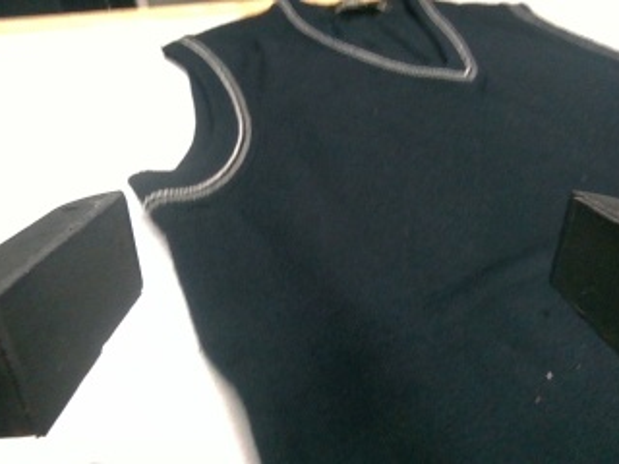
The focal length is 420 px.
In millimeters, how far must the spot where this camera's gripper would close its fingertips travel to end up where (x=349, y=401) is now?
72

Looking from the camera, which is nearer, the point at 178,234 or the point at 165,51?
the point at 178,234

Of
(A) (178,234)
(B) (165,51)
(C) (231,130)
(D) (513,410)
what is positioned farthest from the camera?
(B) (165,51)

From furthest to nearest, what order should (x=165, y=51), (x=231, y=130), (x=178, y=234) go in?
(x=165, y=51) > (x=231, y=130) > (x=178, y=234)

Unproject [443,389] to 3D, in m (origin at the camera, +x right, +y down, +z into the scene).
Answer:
(0.048, 0.056, 0.148)

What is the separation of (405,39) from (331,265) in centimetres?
29.7

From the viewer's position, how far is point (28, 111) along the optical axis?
0.854 ft

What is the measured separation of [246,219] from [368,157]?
0.282ft

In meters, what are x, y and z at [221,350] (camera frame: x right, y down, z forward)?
(-0.032, 0.043, 0.154)

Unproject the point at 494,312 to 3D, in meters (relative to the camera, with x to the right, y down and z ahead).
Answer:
(0.078, 0.034, 0.174)

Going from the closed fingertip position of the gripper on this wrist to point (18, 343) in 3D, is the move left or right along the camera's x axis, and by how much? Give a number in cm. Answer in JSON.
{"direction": "left", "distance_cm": 4.8}

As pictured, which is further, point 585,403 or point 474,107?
point 474,107

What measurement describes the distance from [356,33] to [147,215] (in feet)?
0.948

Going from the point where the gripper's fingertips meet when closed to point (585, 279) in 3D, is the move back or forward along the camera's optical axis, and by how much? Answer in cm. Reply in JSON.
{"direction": "back", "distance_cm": 2.8}

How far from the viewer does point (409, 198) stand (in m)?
0.222

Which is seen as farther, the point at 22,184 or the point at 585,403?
the point at 22,184

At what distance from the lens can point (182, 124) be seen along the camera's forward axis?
263 millimetres

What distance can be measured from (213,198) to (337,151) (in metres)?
0.079

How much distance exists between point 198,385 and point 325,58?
285mm

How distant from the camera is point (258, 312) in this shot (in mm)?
166

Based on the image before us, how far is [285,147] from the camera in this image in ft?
0.811

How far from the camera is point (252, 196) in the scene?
0.705 feet

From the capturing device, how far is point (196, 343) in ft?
0.517

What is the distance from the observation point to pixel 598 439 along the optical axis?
13.8 centimetres

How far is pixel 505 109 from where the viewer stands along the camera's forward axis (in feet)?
0.995

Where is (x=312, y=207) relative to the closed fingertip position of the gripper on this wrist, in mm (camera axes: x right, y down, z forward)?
(-7, -8, 104)
